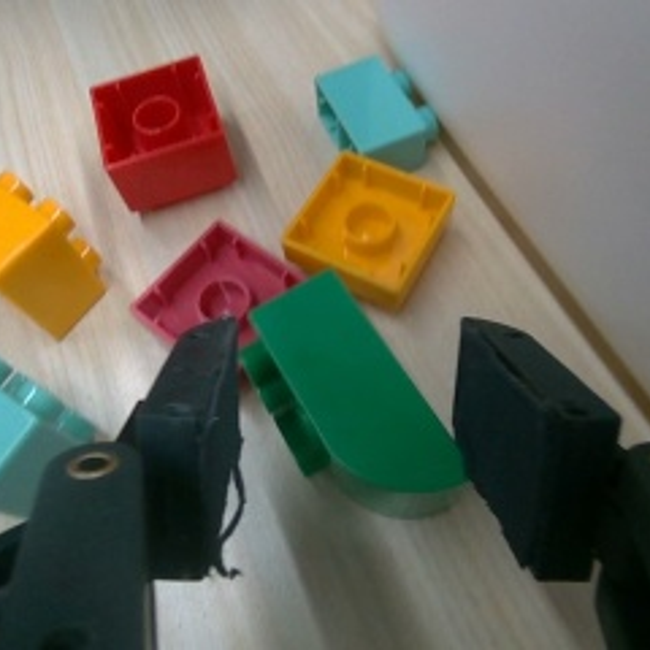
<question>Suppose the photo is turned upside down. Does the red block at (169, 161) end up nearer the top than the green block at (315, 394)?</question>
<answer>No.</answer>
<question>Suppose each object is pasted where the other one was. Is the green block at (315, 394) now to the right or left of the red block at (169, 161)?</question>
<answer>Left.</answer>
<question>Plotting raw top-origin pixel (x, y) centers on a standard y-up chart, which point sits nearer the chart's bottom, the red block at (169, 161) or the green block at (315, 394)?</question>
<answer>The red block.</answer>
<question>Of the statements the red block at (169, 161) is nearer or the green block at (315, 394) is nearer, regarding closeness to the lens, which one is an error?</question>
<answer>The red block is nearer.</answer>
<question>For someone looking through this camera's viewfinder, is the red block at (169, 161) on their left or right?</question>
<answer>Left.</answer>
